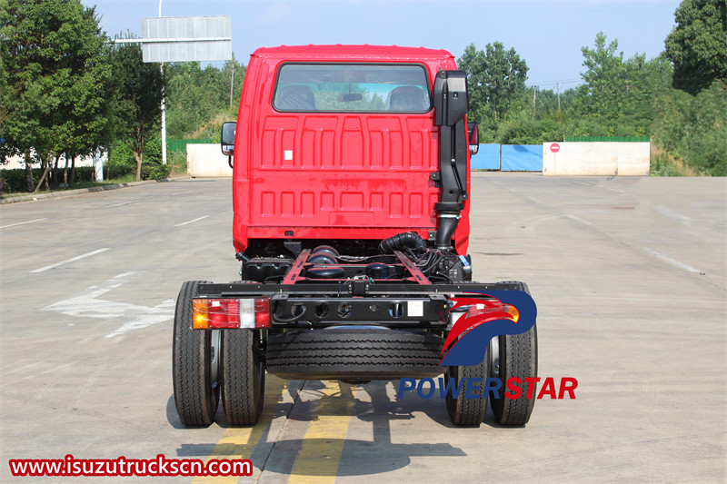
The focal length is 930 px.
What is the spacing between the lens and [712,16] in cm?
6594

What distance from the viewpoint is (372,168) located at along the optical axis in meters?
7.48

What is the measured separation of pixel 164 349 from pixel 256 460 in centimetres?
347

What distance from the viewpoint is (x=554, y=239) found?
18641 mm

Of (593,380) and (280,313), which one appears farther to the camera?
(593,380)

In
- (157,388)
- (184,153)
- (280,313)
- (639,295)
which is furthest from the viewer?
(184,153)

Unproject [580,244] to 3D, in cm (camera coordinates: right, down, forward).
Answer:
(413, 5, 1770)

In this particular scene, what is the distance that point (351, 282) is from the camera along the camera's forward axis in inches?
193

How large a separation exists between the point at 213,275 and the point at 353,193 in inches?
237

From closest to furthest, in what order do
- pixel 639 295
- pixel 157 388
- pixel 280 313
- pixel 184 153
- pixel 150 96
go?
pixel 280 313 → pixel 157 388 → pixel 639 295 → pixel 150 96 → pixel 184 153

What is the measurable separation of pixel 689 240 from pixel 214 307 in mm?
15711

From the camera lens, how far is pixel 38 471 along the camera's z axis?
511 centimetres

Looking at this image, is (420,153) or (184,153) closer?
(420,153)

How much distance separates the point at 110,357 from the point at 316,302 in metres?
4.01

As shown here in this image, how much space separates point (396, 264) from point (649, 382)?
2.37 m

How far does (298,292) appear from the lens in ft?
16.0

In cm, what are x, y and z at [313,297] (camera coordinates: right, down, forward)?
(-26, 29, 484)

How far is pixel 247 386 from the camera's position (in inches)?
219

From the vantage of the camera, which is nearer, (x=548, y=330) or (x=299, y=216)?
(x=299, y=216)

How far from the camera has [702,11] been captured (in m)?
66.3

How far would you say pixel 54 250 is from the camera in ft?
56.3

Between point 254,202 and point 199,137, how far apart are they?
64096 millimetres

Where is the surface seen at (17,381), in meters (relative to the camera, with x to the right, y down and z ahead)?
(-2.69, 1.09, 7.24)
